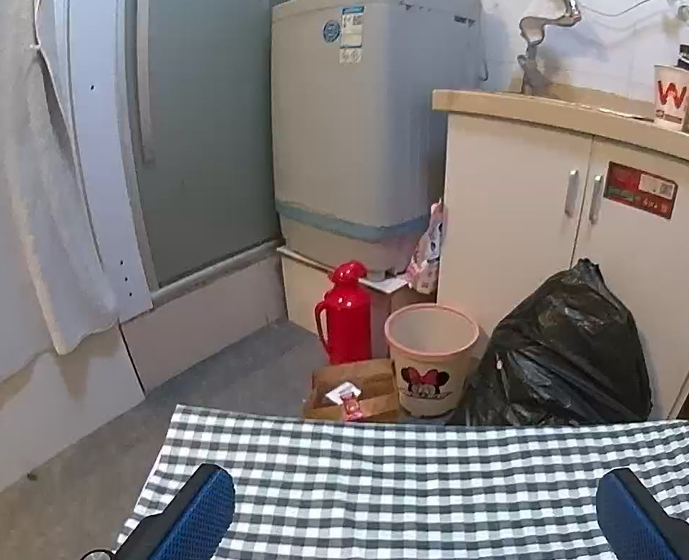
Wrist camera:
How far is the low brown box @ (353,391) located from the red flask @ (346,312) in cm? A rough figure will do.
27cm
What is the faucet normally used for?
Supplying water
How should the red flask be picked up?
Grip it by its side handle and keep it upright in case it holds hot liquid.
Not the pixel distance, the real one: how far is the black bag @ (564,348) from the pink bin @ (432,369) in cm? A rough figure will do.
33cm
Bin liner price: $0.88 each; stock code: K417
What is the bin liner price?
$0.88 each
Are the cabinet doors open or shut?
The cabinet doors are shut.
